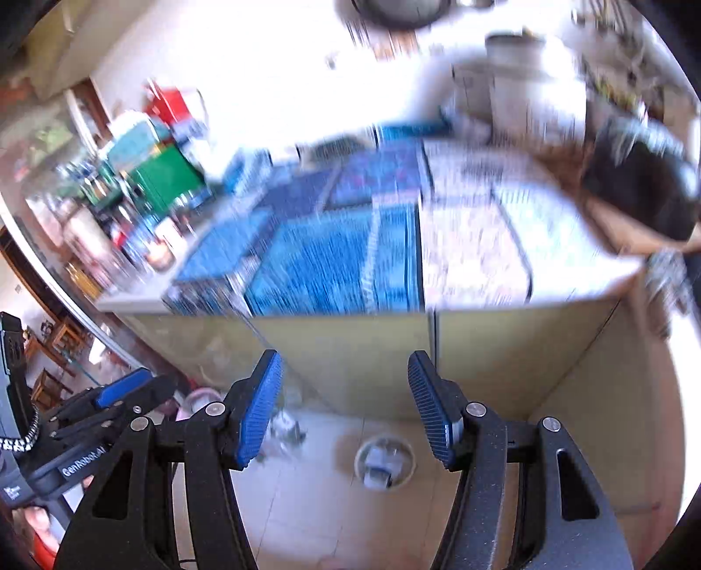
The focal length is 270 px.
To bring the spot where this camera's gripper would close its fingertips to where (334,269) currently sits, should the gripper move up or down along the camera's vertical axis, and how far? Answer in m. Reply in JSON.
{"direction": "up", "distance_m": 0.064}

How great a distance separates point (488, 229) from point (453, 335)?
172 mm

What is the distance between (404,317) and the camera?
38.3 cm

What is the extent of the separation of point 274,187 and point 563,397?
900 millimetres

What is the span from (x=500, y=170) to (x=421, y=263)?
12.07 inches

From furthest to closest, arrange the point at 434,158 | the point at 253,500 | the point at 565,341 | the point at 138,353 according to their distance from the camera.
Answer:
the point at 138,353 → the point at 253,500 → the point at 434,158 → the point at 565,341

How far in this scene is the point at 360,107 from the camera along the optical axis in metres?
0.62

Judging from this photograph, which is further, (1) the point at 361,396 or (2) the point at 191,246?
(1) the point at 361,396

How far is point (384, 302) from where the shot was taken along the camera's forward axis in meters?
0.32

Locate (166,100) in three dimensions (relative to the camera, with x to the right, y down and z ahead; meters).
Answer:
(-0.567, -0.611, 0.566)

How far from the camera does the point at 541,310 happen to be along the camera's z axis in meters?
0.31

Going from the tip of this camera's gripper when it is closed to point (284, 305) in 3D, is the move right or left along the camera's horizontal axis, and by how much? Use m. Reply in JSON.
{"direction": "left", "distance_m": 0.084}

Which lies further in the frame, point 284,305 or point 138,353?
point 138,353

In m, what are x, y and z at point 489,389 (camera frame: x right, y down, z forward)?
(0.353, 0.239, 0.550)

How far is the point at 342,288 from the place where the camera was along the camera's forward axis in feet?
1.09

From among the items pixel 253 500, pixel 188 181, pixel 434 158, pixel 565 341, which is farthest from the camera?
pixel 253 500

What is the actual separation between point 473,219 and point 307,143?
58.3 centimetres

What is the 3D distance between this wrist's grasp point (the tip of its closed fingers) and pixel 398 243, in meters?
0.26

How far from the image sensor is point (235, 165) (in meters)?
0.70

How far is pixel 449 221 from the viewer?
35.9 cm

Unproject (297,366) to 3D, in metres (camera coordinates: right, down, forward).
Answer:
(-0.109, 0.185, 0.624)

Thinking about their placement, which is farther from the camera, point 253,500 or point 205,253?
point 253,500

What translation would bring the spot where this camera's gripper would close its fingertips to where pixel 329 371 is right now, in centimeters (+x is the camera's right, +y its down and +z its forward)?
(-3.2, 15.3, 48.0)

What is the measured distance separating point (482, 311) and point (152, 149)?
3.016 feet

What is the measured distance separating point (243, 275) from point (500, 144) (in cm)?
59.1

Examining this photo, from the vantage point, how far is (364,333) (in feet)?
1.44

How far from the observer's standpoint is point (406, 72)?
51.8cm
